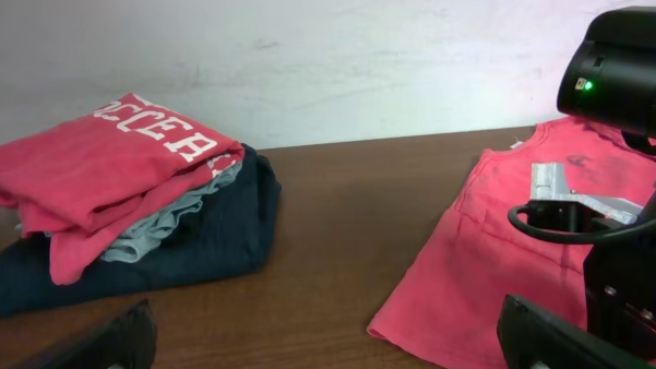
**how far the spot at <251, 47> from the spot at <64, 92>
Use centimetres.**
30.5 cm.

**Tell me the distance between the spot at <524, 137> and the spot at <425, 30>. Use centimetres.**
24.9 cm.

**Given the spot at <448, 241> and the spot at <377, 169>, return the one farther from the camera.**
The spot at <377, 169>.

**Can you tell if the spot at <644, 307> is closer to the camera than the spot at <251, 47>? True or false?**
True.

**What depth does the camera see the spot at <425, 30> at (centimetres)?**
55.3 cm.

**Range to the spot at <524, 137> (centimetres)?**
60.2 cm.

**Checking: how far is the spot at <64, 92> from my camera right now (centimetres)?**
55.8 cm.

